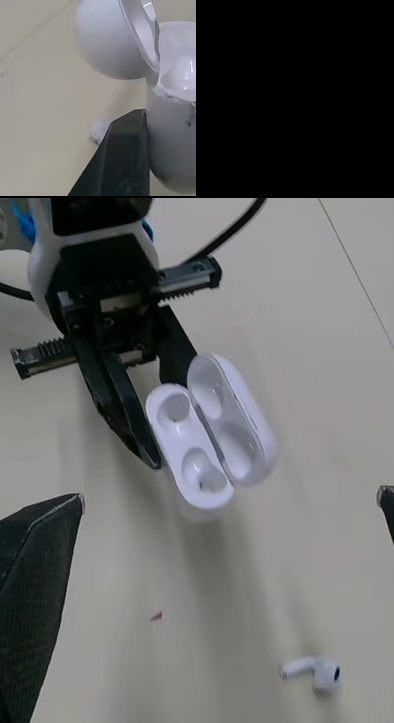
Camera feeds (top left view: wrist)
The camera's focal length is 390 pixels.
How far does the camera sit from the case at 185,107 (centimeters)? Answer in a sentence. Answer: The distance from the camera to the case at 185,107 is 7 cm.
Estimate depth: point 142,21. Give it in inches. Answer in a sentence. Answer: Point 142,21 sits 3 in from the camera.
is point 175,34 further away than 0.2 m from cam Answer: no
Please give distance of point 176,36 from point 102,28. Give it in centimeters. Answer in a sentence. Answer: A string stretched from point 176,36 to point 102,28 would measure 2 cm.
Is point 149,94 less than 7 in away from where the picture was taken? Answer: yes
